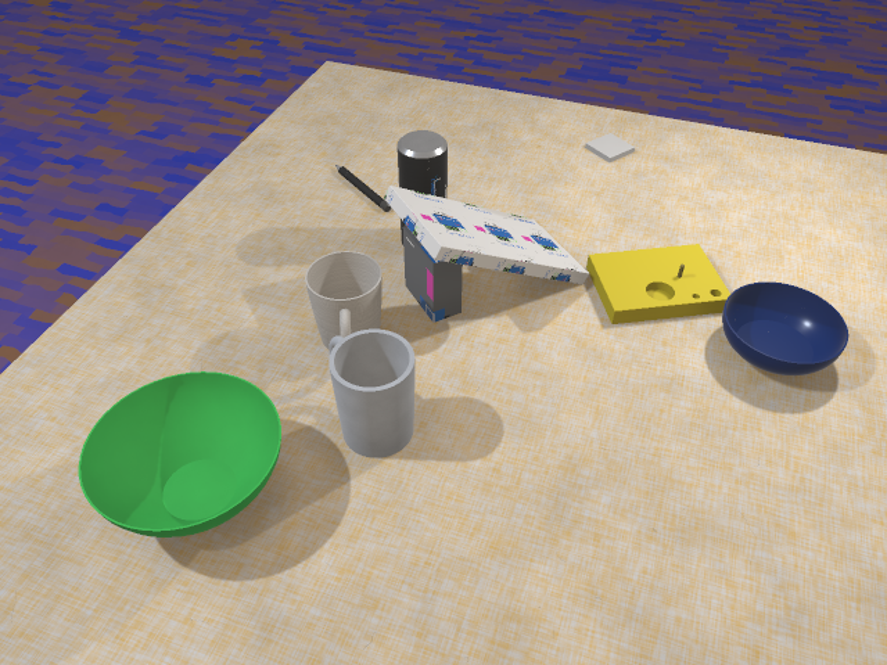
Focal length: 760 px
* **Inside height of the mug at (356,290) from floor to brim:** 0.07 metres
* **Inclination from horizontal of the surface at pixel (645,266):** 0 deg
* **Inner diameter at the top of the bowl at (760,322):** 0.11 metres
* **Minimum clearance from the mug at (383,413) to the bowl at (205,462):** 0.05 metres
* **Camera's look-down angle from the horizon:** 45 deg
